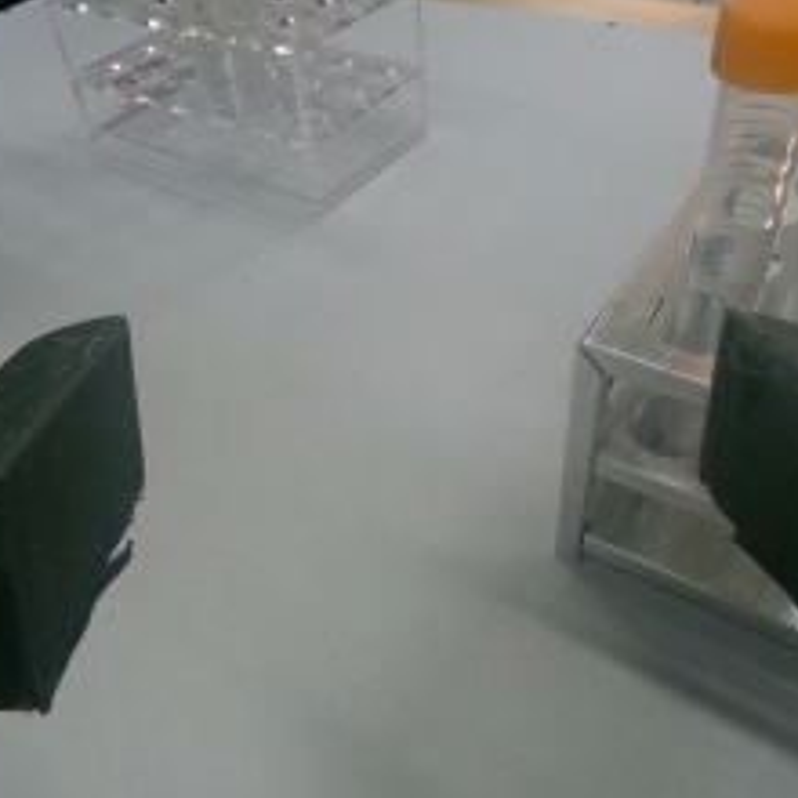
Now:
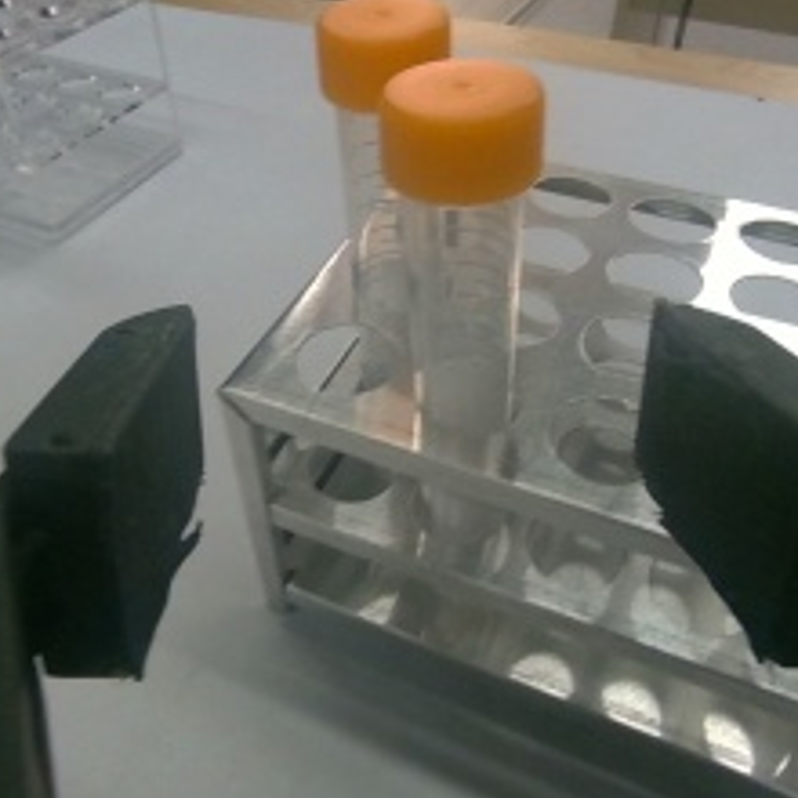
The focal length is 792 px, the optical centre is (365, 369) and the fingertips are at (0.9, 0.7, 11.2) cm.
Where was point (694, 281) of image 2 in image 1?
out of view
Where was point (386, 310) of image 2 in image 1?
[730, 278]
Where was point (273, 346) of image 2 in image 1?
[623, 305]
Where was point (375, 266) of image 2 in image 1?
[725, 237]
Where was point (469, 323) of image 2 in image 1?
out of view
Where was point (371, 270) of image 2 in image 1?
[718, 240]
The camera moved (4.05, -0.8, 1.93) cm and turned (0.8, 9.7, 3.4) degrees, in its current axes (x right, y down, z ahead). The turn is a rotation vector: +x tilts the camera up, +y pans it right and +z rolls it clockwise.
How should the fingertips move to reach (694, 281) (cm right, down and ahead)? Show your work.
Same point in image 1: out of view, so can't triangulate
Depth: about 15.9 cm
Right of the camera = (x - centre x) * depth / focal length = (694 - 365) * 15.9 / 792 = 6.6 cm
Down from the camera = (y - centre y) * depth / focal length = (281 - 369) * 15.9 / 792 = -1.8 cm
From the fingertips = (right, down, depth) - fingertips = (6.6, -1.8, 15.9) - (0.9, 0.7, 11.2) = (5.7, -2.5, 4.7) cm
If I closed now, would that point be between the fingertips? no
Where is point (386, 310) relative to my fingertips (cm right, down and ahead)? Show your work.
Same point in image 1: (730, 278)
Lens distortion: small
Corrected for the turn = (730, 278) rotated by (-0.8, -9.7, -3.4) degrees = (572, 278)
Parallax in x = 572 - 386 = 186 px
Pixels from centre = 572 - 365 = 207 px
Depth = (focal length * move right - pixels from centre * move ahead) / parallax = (792 * 4.05 - 207 * 1.93) / 186 = (3207.6 - 399.51) / 186 = 2808.09 / 186 = 15.1 cm
Right of the camera = (x - centre x) * depth / focal length = (386 - 365) * 15.1 / 792 = 0.4 cm
Down from the camera = (y - centre y) * depth / focal length = (310 - 369) * 15.1 / 792 = -1.1 cm
From the fingertips = (right, down, depth) - fingertips = (0.4, -1.1, 15.1) - (0.9, 0.7, 11.2) = (-0.5, -1.8, 3.9) cm
If I closed now, would that point be between the fingertips? no
